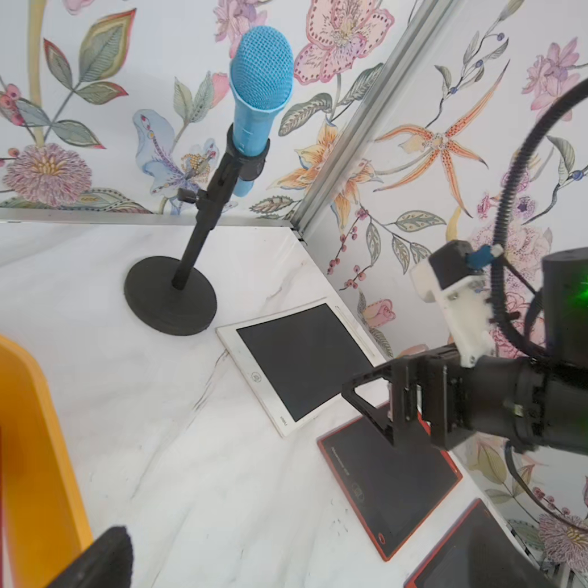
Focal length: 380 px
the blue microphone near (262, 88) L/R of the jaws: left
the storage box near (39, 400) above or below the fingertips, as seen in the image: above
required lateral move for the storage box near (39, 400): left
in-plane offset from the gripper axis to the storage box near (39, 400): left: 18.0 centimetres, down: 6.9 centimetres
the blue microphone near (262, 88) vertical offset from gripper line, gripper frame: up: 11.1 centimetres
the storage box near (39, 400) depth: 26.1 centimetres
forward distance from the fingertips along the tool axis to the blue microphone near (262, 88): 26.1 centimetres
